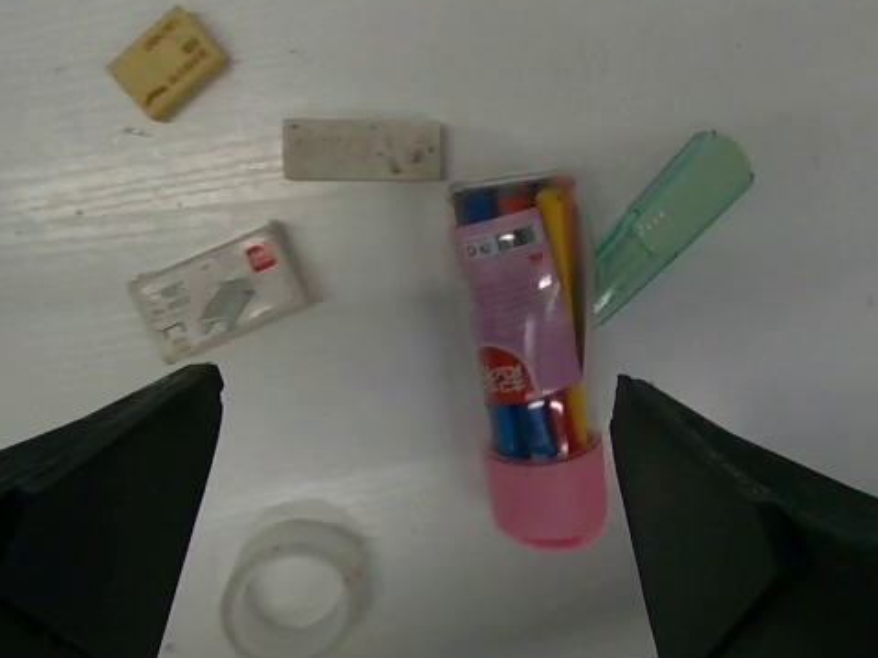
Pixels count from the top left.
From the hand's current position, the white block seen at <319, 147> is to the left.
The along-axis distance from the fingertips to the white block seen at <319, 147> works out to 11.3 cm.
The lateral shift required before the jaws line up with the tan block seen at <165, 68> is 8.4 cm left.
